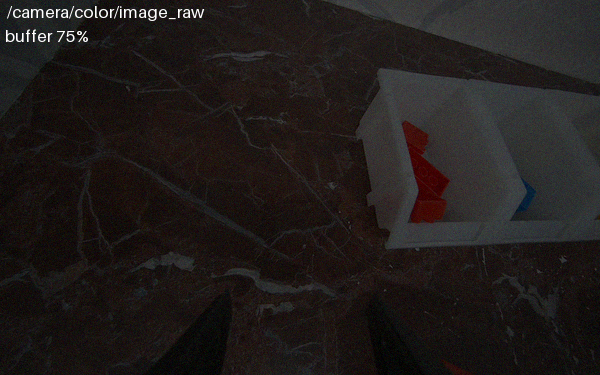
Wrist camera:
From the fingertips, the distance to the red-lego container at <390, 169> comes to 172 mm.
